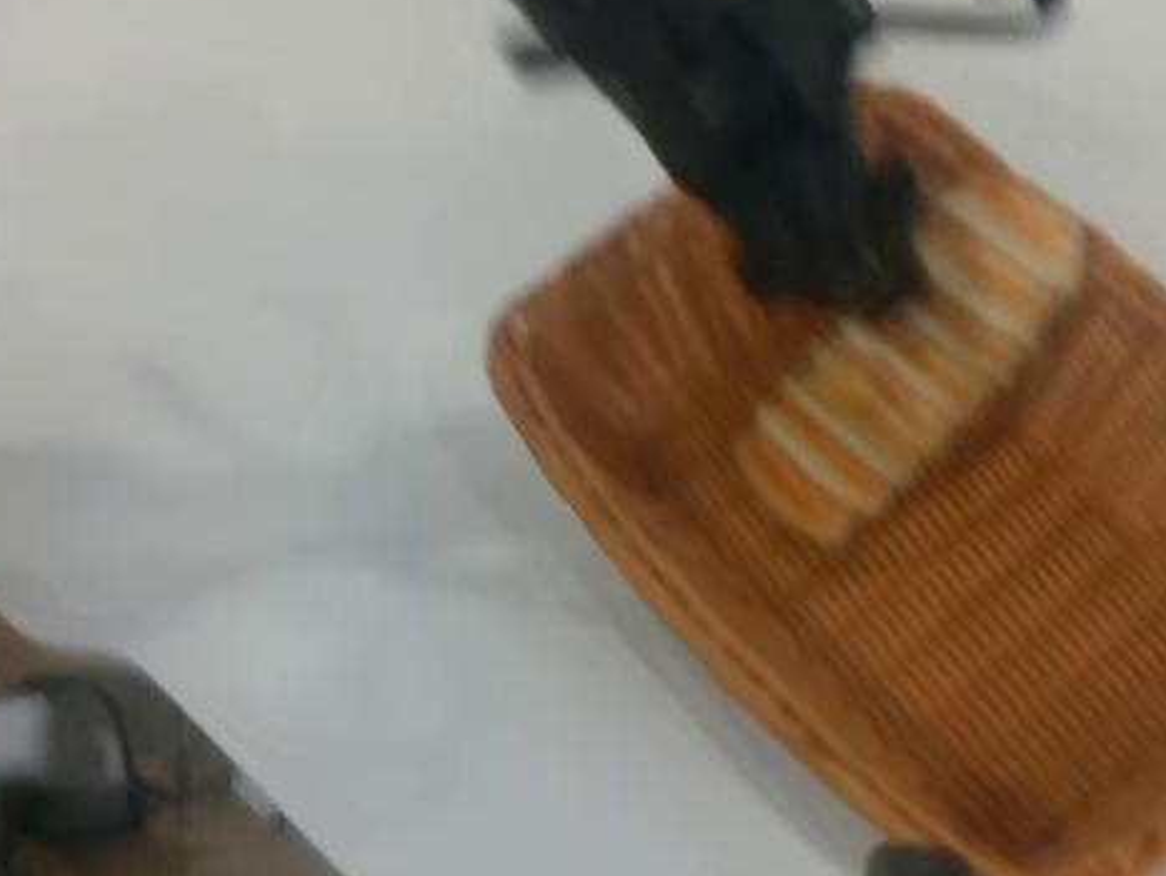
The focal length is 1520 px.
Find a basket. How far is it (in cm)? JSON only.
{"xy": [1139, 591], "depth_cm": 55.5}
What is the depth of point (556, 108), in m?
0.705
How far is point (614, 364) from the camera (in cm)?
58.6
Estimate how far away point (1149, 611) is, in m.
0.551
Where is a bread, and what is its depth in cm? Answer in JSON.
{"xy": [889, 391], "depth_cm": 53.9}
